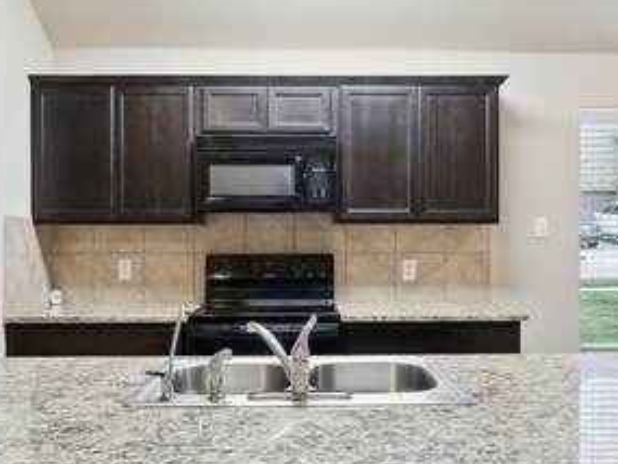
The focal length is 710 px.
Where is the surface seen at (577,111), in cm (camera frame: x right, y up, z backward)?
(153, 68, -404)

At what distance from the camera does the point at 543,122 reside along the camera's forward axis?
13.2 ft

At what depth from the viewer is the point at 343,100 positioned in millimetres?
3729

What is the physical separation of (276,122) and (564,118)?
166 cm

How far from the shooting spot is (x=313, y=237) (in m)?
4.01

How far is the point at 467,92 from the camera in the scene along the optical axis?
372 centimetres

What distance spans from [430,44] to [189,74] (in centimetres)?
135

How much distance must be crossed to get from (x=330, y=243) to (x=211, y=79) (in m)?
1.11

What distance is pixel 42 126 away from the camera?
3713mm

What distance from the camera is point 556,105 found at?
4.04m

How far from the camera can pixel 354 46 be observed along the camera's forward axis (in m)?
4.01

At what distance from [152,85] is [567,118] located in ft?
7.55

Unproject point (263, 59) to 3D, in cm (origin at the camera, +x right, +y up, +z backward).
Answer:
(-26, 97, -404)

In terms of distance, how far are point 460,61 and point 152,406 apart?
3.04m

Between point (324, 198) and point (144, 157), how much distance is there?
963 millimetres

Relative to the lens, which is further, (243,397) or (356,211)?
(356,211)

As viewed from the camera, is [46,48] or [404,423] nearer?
[404,423]

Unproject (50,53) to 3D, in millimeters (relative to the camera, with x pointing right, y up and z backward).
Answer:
(-1430, 992, -3985)

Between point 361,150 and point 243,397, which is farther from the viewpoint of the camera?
point 361,150

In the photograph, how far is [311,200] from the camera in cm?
366

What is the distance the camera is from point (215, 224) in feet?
13.1
